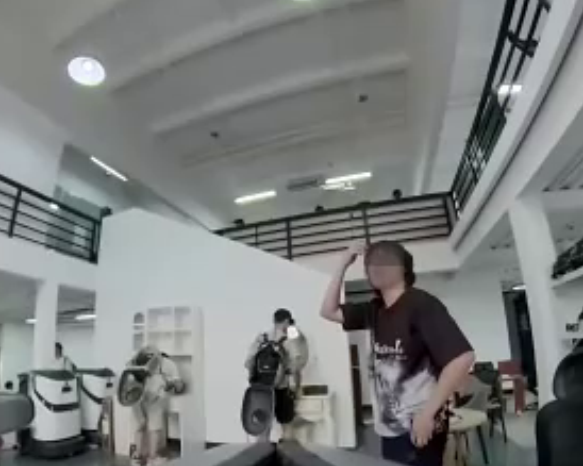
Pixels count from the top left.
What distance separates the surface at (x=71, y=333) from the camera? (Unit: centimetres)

Roughly 637.6 centimetres from the viewpoint.

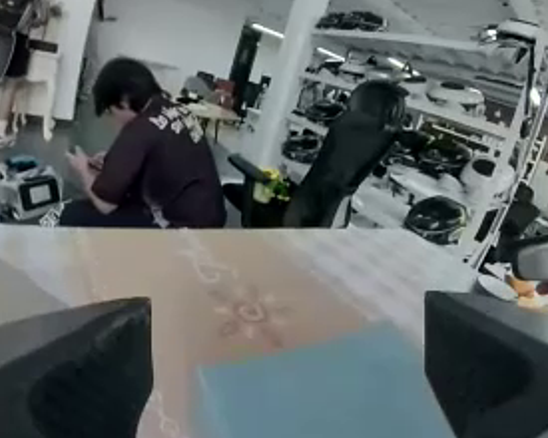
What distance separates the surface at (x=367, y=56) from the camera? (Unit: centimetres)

Roughly 263.0 centimetres from the viewpoint.

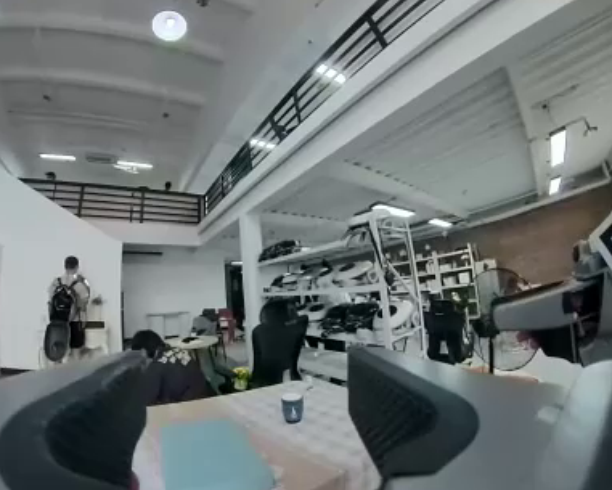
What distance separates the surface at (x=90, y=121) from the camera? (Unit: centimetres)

Roughly 437.9 centimetres from the viewpoint.

